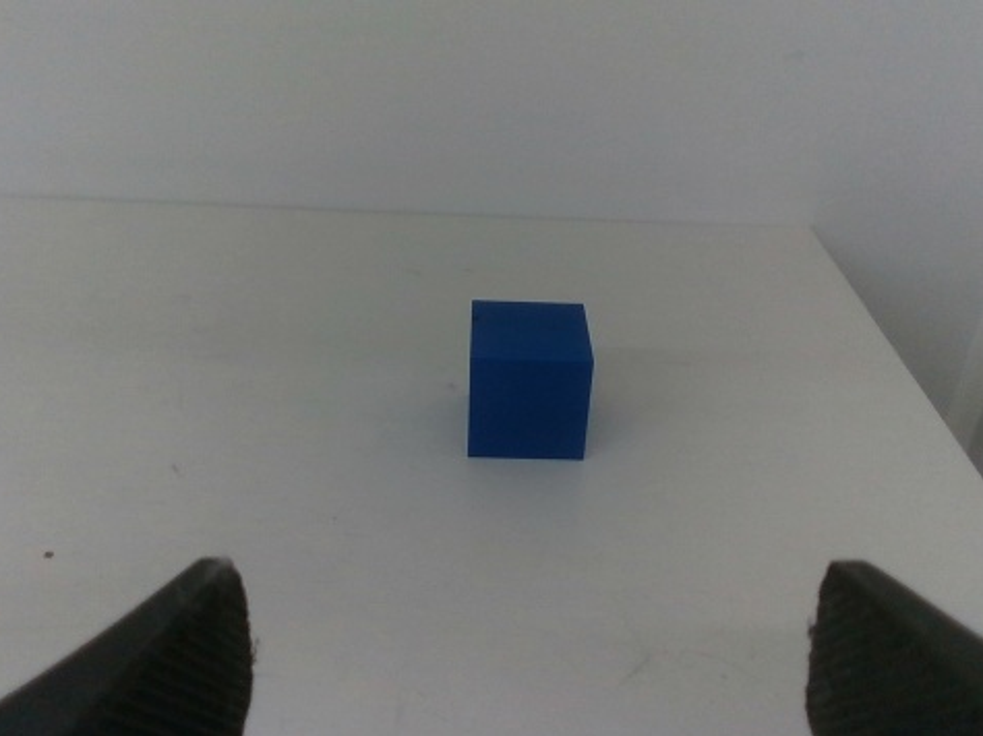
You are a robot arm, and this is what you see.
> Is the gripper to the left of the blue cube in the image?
Yes.
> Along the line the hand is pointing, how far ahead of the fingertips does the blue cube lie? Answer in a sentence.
The forward offset of the blue cube from the gripper's fingertips along the tool axis is 25.4 centimetres.
